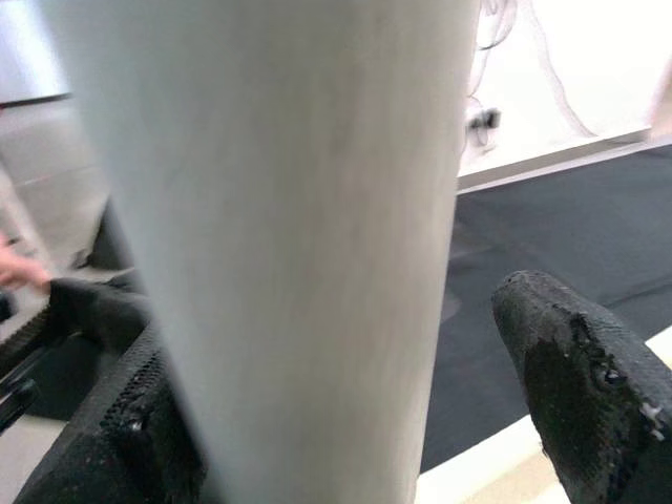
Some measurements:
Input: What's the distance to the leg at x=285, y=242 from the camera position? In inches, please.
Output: 1.9
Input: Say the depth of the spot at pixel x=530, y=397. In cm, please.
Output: 8.1
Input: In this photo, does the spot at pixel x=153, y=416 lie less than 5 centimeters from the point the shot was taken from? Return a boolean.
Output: False
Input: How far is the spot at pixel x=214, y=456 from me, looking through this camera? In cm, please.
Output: 6.6
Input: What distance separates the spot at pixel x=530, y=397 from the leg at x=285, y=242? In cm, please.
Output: 6.1
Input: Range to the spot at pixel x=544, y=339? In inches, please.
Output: 3.0
